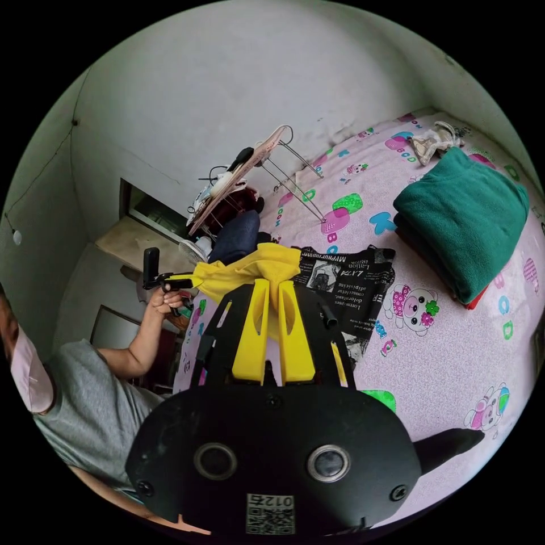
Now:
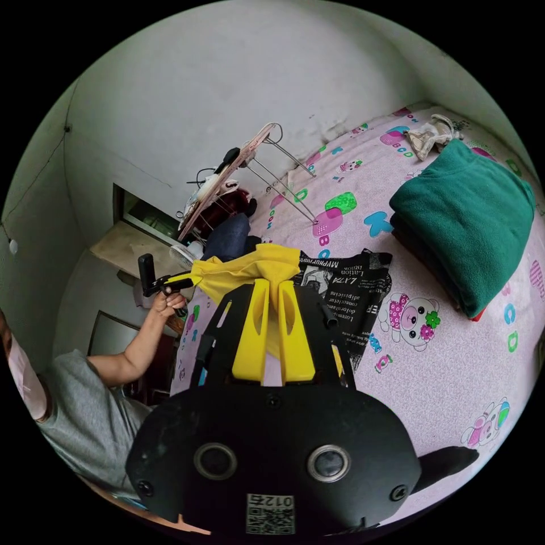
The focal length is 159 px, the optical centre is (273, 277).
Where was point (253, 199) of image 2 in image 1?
[260, 198]
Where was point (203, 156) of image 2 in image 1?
[214, 155]
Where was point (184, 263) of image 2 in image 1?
[193, 257]
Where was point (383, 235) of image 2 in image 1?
[387, 233]
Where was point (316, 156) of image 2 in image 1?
[323, 158]
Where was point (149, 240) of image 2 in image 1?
[154, 236]
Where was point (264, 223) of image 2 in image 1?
[273, 221]
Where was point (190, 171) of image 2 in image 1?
[201, 168]
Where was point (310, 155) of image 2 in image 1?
[317, 157]
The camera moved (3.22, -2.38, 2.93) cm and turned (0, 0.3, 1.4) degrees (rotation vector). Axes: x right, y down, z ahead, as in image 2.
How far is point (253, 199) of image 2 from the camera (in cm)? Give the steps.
Same point in image 1: (260, 198)
Lens distortion: too large to triangulate
Estimated depth ~ 102.7 cm
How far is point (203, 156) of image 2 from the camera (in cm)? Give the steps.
Same point in image 1: (214, 155)
Lens distortion: too large to triangulate
Estimated depth ~ 84.7 cm
